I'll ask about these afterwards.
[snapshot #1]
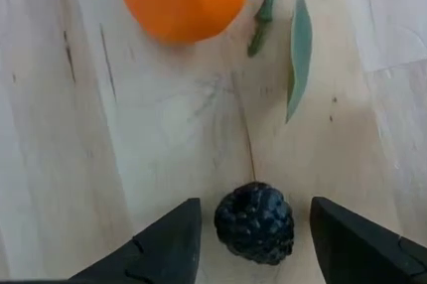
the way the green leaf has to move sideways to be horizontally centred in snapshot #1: left.
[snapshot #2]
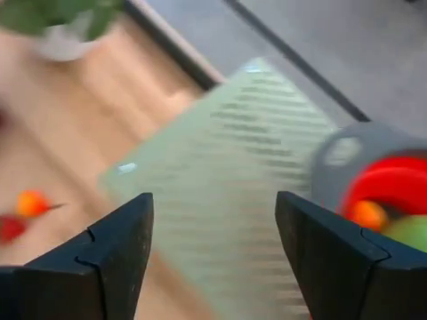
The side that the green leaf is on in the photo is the left.
